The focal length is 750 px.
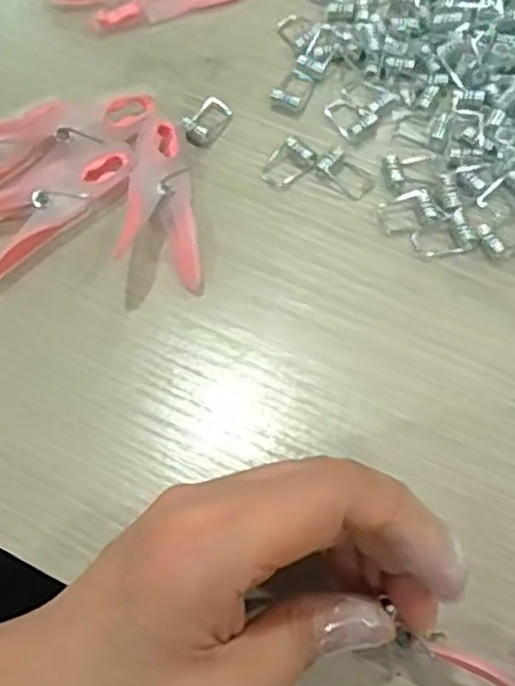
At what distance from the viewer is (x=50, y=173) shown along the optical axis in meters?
0.32

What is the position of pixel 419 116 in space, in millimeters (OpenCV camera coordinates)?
(71, -98, 327)

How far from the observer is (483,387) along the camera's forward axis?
276 mm

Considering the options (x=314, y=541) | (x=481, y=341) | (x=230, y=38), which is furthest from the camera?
(x=230, y=38)

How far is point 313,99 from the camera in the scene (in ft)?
1.12

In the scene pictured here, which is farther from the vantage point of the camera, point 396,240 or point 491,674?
point 396,240

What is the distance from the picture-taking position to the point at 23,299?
11.90 inches

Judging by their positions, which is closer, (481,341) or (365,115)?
(481,341)

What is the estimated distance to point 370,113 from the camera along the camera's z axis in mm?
330

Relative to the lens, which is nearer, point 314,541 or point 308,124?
point 314,541

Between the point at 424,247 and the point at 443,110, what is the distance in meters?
0.07

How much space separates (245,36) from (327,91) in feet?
0.17

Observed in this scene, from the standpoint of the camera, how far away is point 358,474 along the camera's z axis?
18.7 centimetres

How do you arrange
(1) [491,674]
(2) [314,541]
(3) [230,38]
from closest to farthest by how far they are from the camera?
1. (2) [314,541]
2. (1) [491,674]
3. (3) [230,38]

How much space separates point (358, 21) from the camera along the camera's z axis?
0.35 meters

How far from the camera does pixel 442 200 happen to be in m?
0.31

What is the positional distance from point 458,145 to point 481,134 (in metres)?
0.01

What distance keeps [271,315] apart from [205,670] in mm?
141

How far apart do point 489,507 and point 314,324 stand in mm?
91

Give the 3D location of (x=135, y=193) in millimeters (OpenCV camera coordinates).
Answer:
(-49, -61, 302)

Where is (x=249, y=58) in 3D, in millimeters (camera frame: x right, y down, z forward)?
(-4, -134, 353)

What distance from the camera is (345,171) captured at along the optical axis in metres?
0.32
